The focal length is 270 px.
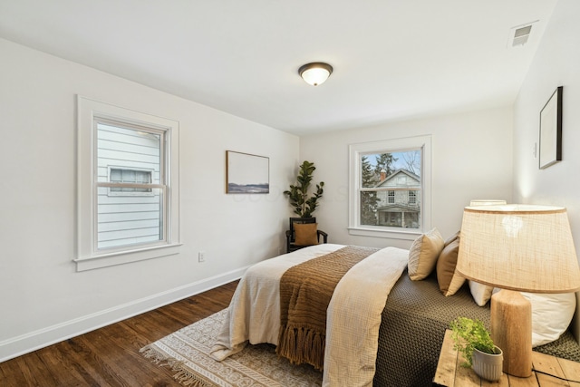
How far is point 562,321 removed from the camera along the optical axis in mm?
1191

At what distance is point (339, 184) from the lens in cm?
461

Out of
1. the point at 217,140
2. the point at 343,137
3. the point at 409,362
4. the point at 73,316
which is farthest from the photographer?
the point at 343,137

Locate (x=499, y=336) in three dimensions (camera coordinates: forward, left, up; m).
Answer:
(1.03, -0.80, -0.55)

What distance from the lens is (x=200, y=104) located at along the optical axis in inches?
132

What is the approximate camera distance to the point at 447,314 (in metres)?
1.47

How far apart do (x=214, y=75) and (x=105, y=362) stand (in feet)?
8.25

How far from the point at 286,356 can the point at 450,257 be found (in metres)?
1.28

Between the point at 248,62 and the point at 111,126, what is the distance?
60.2 inches

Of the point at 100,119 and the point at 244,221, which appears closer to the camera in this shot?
the point at 100,119

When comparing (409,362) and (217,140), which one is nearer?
(409,362)

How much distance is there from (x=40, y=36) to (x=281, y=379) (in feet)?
9.75

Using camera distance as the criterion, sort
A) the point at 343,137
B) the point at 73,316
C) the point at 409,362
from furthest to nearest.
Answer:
the point at 343,137 → the point at 73,316 → the point at 409,362

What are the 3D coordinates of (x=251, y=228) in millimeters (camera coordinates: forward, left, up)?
(4125, 591, -542)

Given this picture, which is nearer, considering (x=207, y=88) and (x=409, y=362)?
(x=409, y=362)

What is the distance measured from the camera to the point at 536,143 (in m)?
2.03

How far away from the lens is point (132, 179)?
2.83 m

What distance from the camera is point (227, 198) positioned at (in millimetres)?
3742

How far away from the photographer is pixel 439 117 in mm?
3752

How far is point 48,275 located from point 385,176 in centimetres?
420

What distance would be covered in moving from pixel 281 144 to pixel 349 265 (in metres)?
2.90

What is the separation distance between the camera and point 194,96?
3.10 meters

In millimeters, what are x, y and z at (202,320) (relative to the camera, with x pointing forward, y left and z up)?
(2633, 856, -1243)
